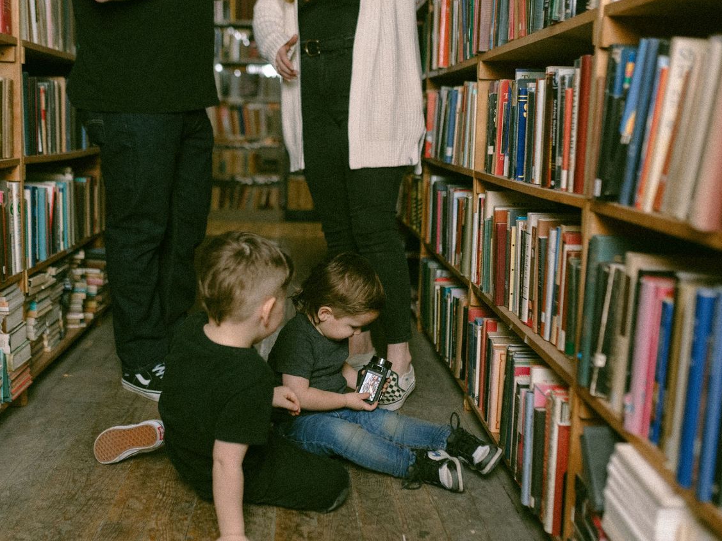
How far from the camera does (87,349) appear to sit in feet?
8.79

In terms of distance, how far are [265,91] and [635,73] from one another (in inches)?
214

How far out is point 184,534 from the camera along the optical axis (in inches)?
58.1

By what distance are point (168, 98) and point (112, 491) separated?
103 centimetres

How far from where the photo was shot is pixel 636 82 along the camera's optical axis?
1085 millimetres

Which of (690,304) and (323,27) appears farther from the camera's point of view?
(323,27)

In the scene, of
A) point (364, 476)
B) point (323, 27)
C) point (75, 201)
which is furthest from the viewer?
point (75, 201)

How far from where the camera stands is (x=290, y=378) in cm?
176

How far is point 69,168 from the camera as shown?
112 inches

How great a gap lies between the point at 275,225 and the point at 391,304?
3982mm

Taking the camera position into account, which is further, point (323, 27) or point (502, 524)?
point (323, 27)

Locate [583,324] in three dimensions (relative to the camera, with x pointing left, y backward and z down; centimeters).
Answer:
(-36, -123, 9)

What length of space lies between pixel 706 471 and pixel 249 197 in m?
5.58

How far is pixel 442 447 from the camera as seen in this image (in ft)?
5.96

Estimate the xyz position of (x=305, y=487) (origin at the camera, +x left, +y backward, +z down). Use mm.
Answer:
(117, -1565, 455)

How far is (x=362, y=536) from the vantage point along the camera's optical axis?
1.49 meters

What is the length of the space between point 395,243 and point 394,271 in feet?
0.27

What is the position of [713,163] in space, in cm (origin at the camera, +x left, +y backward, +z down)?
(-41, -88, -12)

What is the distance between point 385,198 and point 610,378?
1.12 m

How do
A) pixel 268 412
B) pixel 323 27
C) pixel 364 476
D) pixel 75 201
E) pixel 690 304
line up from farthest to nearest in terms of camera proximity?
1. pixel 75 201
2. pixel 323 27
3. pixel 364 476
4. pixel 268 412
5. pixel 690 304

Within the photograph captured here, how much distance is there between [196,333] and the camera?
1.47m

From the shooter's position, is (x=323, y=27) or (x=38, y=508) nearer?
(x=38, y=508)

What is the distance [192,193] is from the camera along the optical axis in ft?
7.29
